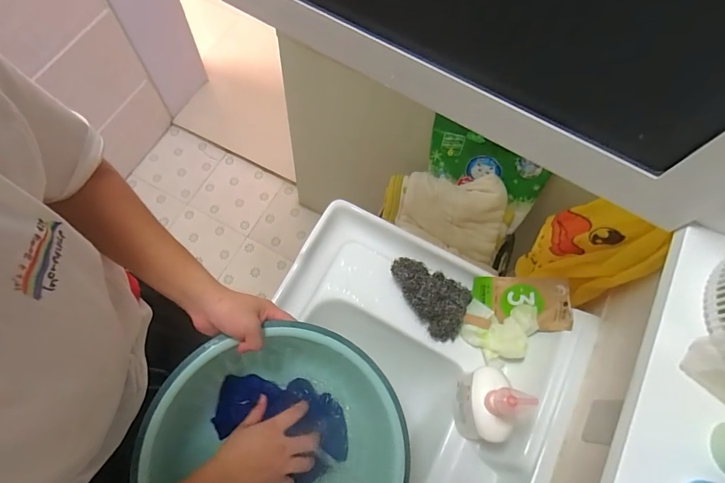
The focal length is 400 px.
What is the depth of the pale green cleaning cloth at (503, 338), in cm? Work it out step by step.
Edges: (460, 330), (538, 329)
True size ≈ 12.6 cm
Size in the image = √((538 − 460)² + (330 − 329)²) = 78 px
Depth = focal length × true size ÷ size in the image = 400 × 12.6 ÷ 78 = 64.6 cm
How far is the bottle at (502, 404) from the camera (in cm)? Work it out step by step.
Edges: (457, 403), (538, 403)
True size ≈ 11.2 cm
Size in the image = 538 − 457 = 81 px
Depth = focal length × true size ÷ size in the image = 400 × 11.2 ÷ 81 = 55.3 cm
